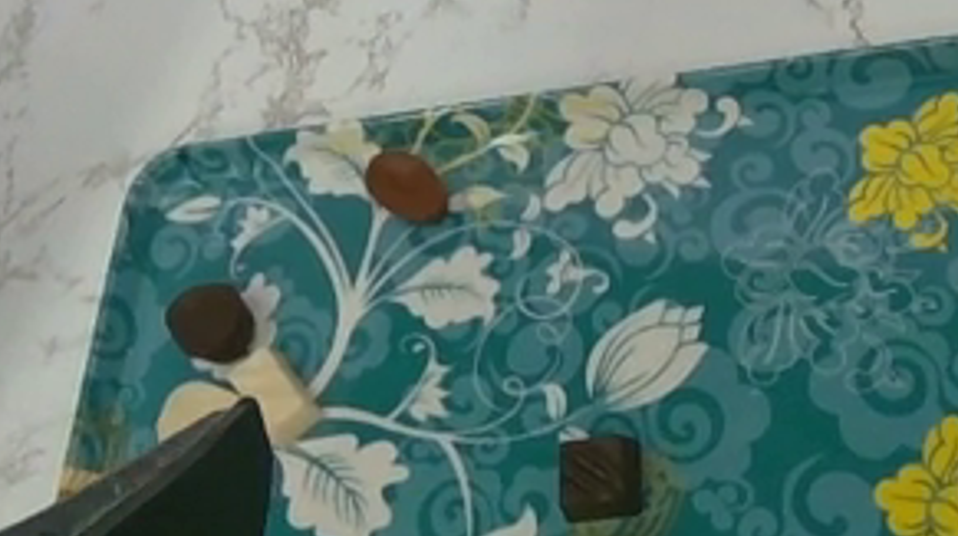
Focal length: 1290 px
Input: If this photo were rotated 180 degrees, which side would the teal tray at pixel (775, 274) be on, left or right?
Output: left
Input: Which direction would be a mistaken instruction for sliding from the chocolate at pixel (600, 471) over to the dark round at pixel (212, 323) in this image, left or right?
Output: right
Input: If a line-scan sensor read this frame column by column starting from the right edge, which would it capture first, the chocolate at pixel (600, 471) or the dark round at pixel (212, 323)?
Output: the chocolate
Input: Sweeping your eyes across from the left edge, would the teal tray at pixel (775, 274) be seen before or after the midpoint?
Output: after
